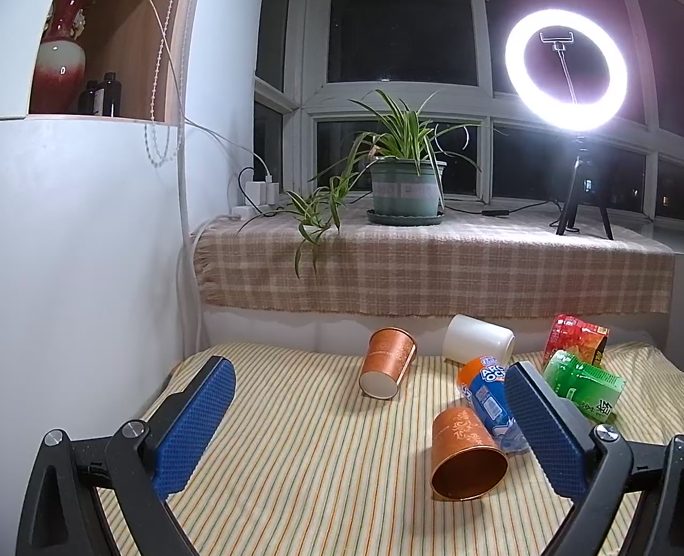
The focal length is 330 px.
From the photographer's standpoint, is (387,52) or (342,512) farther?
(387,52)

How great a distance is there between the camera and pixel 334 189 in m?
0.464

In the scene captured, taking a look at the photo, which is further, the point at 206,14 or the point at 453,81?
the point at 453,81

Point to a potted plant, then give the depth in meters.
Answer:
(408,189), 0.551 meters

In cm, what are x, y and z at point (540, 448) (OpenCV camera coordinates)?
(5.6, 5.0, 7.1)

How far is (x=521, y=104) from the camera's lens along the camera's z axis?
98.2 centimetres

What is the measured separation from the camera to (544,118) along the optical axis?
0.478 metres

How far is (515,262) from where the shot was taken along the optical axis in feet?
1.504

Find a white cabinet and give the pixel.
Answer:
(48, 252)

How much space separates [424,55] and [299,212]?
3.248ft

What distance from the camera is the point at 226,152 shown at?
0.647 meters

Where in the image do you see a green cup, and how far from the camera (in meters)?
(583, 385), 0.313 meters

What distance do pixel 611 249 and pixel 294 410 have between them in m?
0.569

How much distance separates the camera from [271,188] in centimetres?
71.8

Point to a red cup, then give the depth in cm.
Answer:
(575,340), 38.4 cm

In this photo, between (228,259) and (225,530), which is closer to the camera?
(225,530)

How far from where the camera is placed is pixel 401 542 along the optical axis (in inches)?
8.18

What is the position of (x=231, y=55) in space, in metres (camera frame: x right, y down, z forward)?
(-0.260, -0.497, 0.582)

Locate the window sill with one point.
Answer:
[419, 268]

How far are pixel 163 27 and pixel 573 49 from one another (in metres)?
0.783

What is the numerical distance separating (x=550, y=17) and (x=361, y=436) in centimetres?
79.5

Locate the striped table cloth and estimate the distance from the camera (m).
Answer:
(286, 491), 0.269 m

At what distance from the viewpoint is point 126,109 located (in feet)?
1.495
